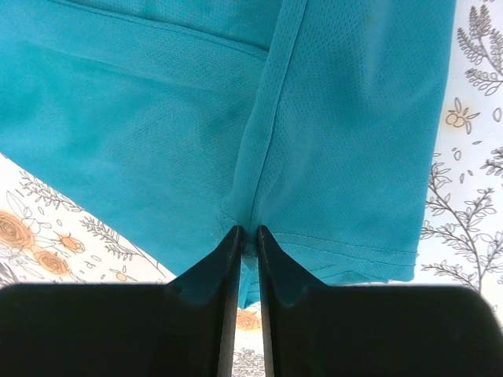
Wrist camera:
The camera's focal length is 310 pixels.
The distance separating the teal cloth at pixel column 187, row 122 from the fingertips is 0.069m.
